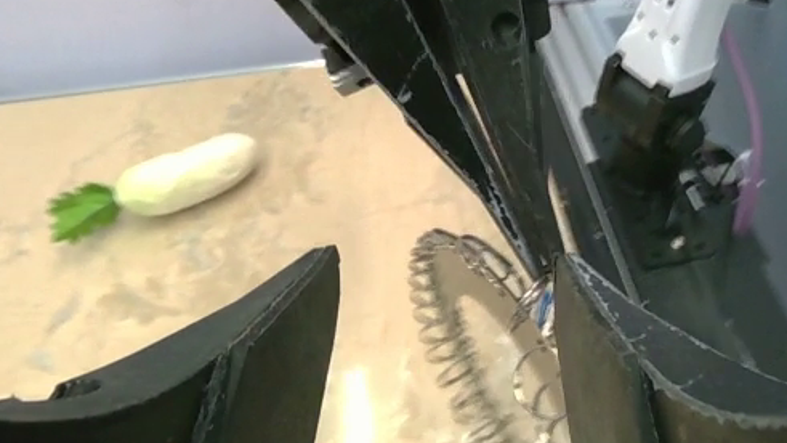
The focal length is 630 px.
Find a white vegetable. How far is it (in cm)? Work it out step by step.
Location: (191, 175)
Edge pixels: (178, 151), (196, 202)
Apparent span = √((196 − 178)² + (202 − 151)²) = 54 px
True span ≈ 5.0 cm
Depth = focal length × true span ÷ apparent span = 630 × 5.0 ÷ 54 = 58.3 cm
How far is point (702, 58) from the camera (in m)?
0.466
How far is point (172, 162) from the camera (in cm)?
56.9
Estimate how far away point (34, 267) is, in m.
0.555
